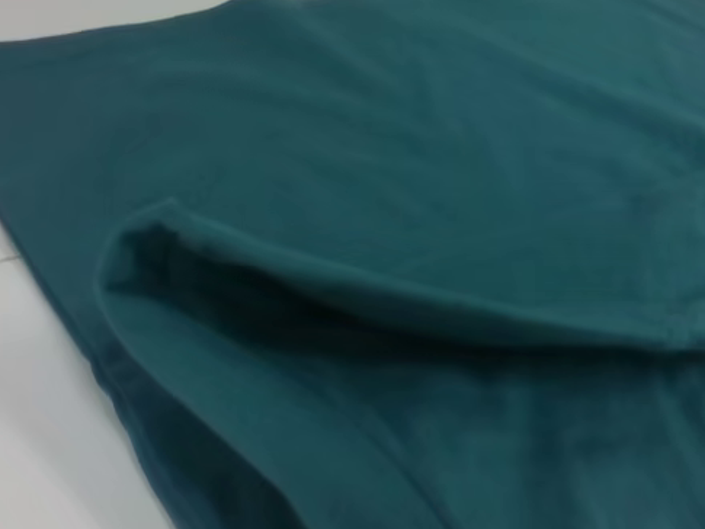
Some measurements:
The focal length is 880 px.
> which is deeper the blue shirt @ (448, 202) or the spot at (45, 240)
The blue shirt @ (448, 202) is farther.
> Estimate the distance from the camera to the spot at (547, 300). Use cm.
About 33.1cm from the camera.
> Say which is more distant from the camera: the spot at (497, 259) or the spot at (305, 432).
The spot at (497, 259) is the more distant one.
> Quick one: depth of the spot at (64, 304), in cm?
The camera is 29.9cm from the spot at (64, 304).
> Give me the depth of the spot at (48, 257). Use cm.
Approximately 31.8cm.
> Guess how far the spot at (526, 355) is from the lens. Use cm.
I'd estimate 30.6cm.
> Distance of the blue shirt @ (448, 202) relative to the spot at (305, 432), in cm?
Around 14.5cm, point to point.
